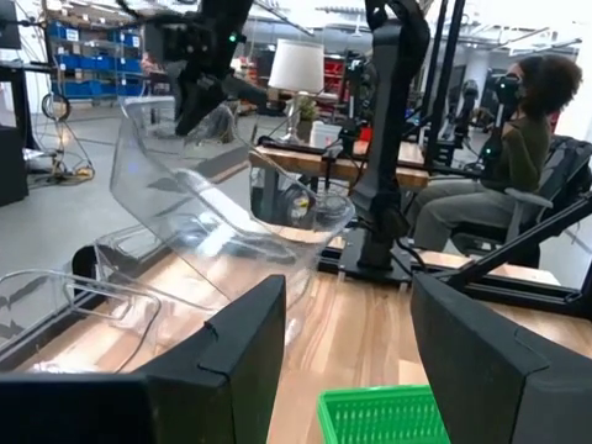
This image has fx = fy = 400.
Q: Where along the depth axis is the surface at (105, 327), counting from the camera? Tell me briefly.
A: The camera is separated from the surface at (105, 327) by 51.8 cm.
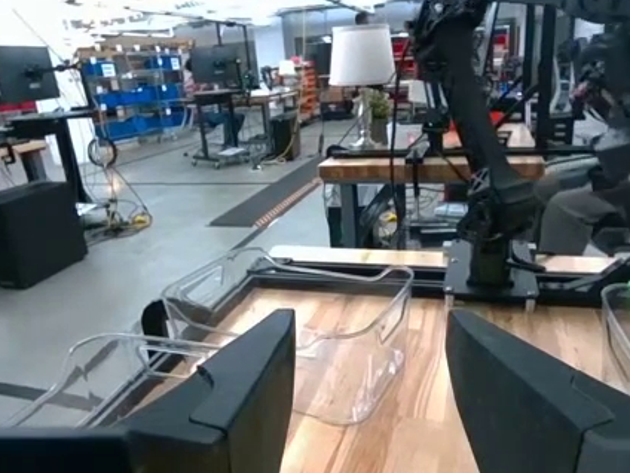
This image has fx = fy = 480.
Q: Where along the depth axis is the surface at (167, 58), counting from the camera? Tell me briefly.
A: The camera is separated from the surface at (167, 58) by 531.1 cm.
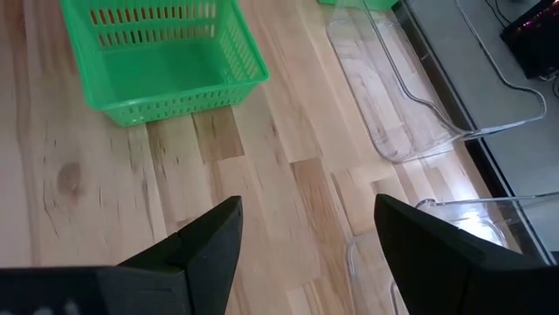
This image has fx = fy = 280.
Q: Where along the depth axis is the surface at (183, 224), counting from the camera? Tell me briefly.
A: The camera is separated from the surface at (183, 224) by 25.3 cm.
